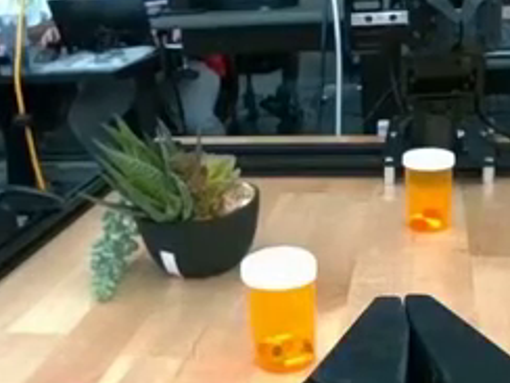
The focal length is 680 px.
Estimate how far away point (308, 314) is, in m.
0.407
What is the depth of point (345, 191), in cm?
71.2
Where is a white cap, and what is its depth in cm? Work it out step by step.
Position in the image: (279, 266)
Edge pixels: (241, 268), (316, 268)
Span in pixels = 316 − 241 = 75 px
Actual span ≈ 4.5 cm
Distance from the camera = focal length × actual span ÷ span in pixels = 680 × 4.5 ÷ 75 = 40.8 cm
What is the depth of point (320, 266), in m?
0.546
